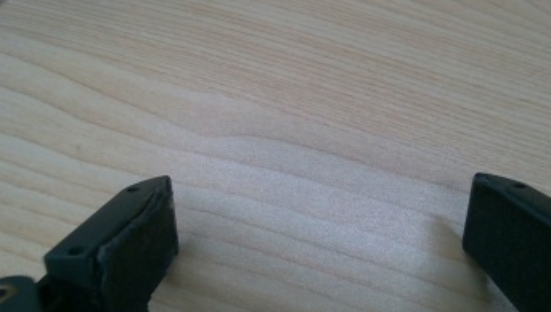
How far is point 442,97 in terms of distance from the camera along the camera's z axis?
125mm

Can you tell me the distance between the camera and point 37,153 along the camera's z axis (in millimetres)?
119

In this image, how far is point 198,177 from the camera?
112mm

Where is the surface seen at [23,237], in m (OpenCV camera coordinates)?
(-0.074, 0.024, 0.105)

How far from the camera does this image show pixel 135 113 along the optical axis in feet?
0.415

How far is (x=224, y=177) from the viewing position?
112 millimetres

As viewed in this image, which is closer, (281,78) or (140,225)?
(140,225)

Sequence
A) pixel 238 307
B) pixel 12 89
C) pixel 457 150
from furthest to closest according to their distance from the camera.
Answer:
pixel 12 89
pixel 457 150
pixel 238 307

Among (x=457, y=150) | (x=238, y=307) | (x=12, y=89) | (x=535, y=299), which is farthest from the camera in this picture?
(x=12, y=89)

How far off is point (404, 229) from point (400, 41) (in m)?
0.080

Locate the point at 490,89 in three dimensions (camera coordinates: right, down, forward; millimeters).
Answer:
(80, -25, 126)

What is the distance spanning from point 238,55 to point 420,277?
0.334 ft

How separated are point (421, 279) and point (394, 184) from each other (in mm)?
29

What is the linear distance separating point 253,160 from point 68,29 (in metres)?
0.102

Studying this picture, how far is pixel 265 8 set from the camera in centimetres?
15.3

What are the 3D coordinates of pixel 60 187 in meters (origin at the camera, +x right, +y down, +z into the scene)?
(-0.068, 0.010, 0.113)

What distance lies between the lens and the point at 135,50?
0.142 m

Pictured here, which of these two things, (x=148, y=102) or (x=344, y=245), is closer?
(x=344, y=245)

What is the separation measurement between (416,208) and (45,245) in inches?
4.33

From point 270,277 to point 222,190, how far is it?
0.101 feet

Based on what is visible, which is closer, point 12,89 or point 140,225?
point 140,225

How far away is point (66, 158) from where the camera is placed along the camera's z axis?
118mm

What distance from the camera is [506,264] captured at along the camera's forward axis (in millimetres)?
71
